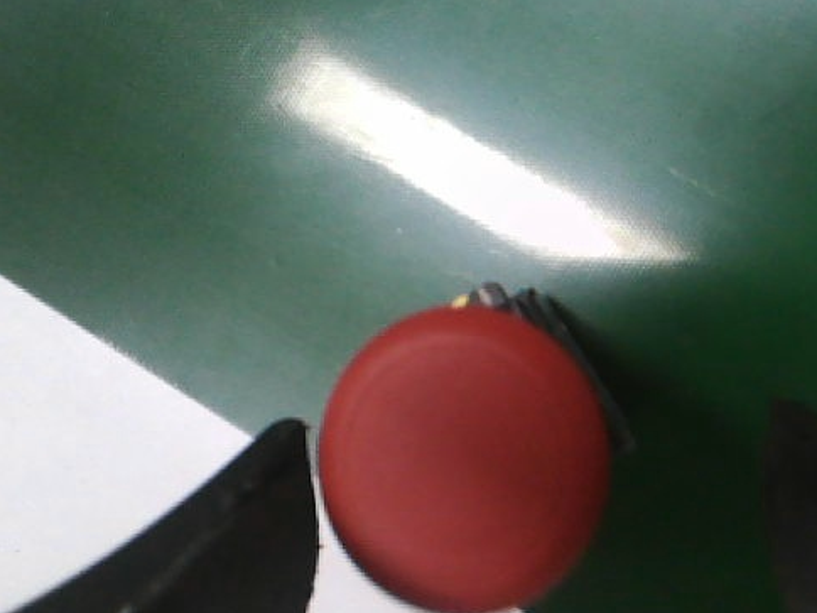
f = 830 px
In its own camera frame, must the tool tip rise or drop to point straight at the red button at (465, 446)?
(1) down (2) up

2

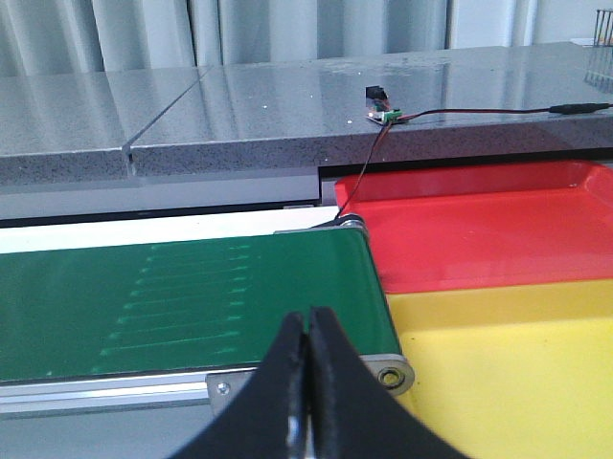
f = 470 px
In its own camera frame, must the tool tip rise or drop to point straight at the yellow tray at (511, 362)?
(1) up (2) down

2

